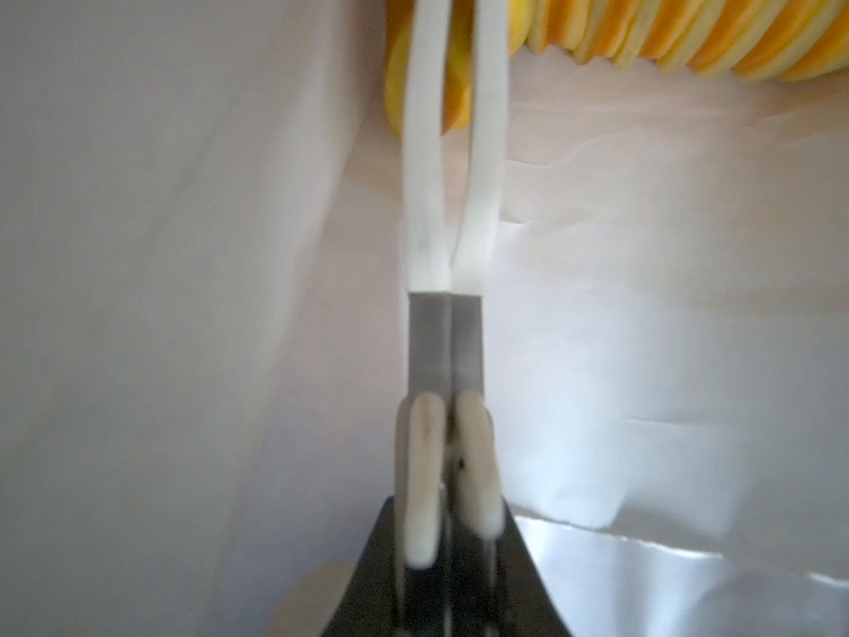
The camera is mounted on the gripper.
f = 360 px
The gripper-frame move from the fingertips to the ridged yellow-orange fake bread at pixel (694,39) is 0.116 meters to the right, 0.119 meters up and 0.130 meters forward.
